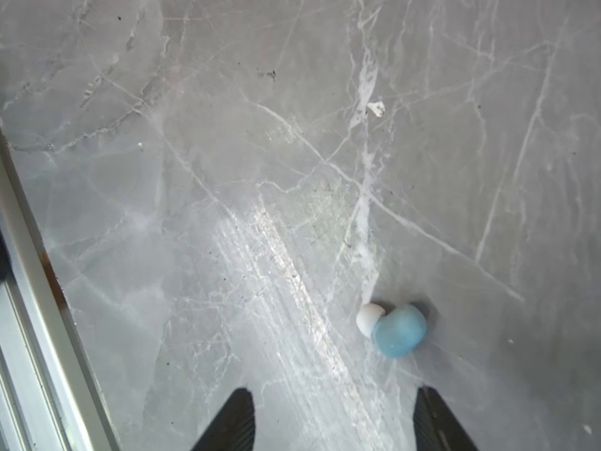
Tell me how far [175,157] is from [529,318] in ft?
0.57

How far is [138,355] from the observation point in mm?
200

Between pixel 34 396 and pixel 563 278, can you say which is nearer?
pixel 563 278

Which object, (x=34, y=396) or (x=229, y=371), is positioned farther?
(x=34, y=396)

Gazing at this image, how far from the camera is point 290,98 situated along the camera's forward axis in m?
0.17

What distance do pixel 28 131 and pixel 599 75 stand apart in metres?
0.29

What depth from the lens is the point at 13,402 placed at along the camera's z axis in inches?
9.47

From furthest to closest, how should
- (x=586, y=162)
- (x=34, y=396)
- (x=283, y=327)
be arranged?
(x=34, y=396) → (x=283, y=327) → (x=586, y=162)

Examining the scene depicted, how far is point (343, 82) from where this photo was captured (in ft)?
0.51

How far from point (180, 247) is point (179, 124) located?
58mm

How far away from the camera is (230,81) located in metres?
0.18

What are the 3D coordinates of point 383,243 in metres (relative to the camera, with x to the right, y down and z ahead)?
(0.035, 0.007, 0.151)

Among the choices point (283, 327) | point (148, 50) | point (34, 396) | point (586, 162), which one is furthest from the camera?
point (34, 396)

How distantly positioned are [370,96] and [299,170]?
44mm

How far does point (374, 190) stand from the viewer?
0.15 meters

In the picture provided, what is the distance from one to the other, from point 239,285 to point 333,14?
0.12m

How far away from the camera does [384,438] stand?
0.15 metres

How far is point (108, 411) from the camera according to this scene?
20.9cm

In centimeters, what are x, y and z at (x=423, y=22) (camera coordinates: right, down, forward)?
(5.1, -7.9, 14.2)

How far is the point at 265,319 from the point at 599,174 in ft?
0.48

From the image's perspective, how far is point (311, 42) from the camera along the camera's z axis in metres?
0.16

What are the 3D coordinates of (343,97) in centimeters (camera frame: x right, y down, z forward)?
(1.9, -5.3, 15.6)

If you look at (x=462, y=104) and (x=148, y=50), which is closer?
(x=462, y=104)
